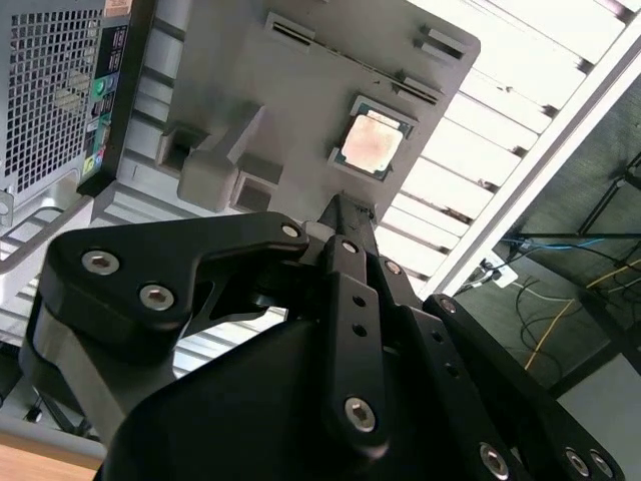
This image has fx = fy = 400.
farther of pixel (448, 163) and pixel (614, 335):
pixel (614, 335)
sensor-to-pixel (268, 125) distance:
34.6 cm
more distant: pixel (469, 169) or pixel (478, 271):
pixel (478, 271)
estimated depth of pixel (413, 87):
30.6 cm
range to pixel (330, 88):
32.8 cm
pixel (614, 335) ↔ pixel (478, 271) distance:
45.1 cm
